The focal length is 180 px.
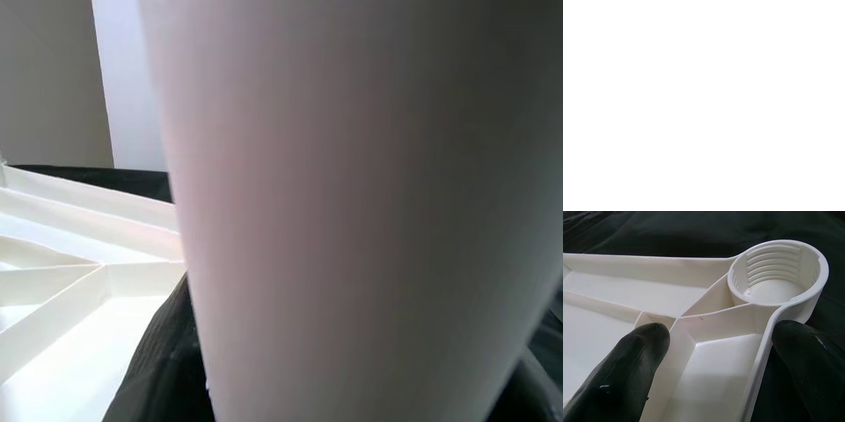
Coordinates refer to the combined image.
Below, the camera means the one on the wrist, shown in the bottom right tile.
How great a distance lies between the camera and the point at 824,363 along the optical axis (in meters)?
0.063

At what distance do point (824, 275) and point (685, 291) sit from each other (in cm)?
10.8

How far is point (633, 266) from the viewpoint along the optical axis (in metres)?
0.200

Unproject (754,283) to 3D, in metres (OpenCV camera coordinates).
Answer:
(0.038, -0.023, 0.142)

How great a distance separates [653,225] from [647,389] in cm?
26.1

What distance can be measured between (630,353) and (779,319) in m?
0.075

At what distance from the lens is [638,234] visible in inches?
10.76

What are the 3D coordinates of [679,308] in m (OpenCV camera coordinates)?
(-0.023, -0.004, 0.154)

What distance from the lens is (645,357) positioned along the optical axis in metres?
0.072

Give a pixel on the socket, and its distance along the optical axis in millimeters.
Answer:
(779, 277), 136 millimeters

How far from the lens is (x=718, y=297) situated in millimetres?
135

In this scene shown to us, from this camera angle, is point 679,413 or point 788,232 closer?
point 679,413

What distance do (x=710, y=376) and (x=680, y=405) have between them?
0.088 ft

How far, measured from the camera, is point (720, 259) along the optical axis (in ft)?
0.473

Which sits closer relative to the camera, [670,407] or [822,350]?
[822,350]

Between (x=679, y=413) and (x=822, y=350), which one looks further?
(x=679, y=413)

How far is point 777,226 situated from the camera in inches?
6.92

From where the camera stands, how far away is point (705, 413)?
0.108m
